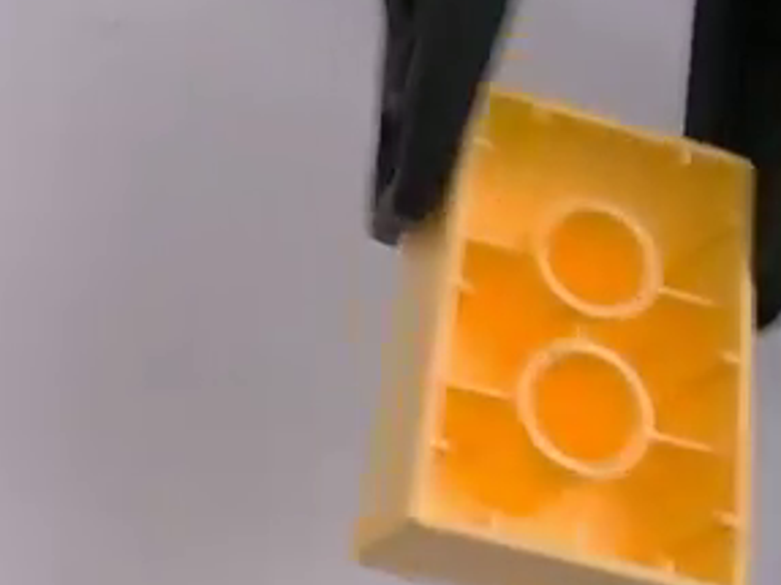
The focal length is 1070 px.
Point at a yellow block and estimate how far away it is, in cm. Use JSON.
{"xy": [559, 463], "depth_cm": 9.7}
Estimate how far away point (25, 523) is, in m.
0.333
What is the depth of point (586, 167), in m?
0.109
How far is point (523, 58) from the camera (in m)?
0.464
